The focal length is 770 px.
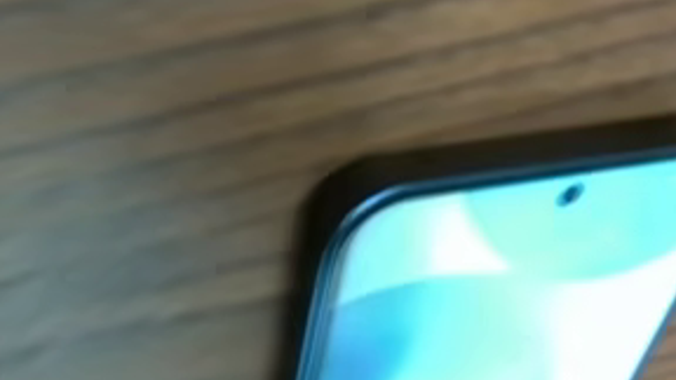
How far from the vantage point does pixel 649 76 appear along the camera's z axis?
0.409 feet

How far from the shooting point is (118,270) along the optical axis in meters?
0.09

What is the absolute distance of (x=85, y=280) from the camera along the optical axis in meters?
0.09

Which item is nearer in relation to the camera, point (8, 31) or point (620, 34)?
point (8, 31)

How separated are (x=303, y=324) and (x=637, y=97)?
0.203ft

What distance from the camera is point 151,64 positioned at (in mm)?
82

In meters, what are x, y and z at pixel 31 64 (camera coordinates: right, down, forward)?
(-0.032, -0.013, 0.075)

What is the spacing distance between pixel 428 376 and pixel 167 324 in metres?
0.04

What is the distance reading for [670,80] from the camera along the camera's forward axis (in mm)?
127

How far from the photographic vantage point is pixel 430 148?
0.359ft

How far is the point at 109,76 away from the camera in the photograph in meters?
0.08

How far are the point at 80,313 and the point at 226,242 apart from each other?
2.1cm

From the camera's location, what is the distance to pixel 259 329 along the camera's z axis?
113 mm

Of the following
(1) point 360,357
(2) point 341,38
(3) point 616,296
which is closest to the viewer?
(2) point 341,38

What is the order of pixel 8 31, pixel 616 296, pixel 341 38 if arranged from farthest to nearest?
pixel 616 296 → pixel 341 38 → pixel 8 31

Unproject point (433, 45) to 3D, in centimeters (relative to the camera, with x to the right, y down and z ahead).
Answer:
(1.2, -1.8, 10.0)

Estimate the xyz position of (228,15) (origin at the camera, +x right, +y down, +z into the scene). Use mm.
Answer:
(-12, -19, 84)

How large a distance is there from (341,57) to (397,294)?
3.6 centimetres

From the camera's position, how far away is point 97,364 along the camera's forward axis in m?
0.10

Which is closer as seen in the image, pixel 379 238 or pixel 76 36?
pixel 76 36

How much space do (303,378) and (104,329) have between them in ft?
0.10

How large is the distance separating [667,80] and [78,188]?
0.301 feet
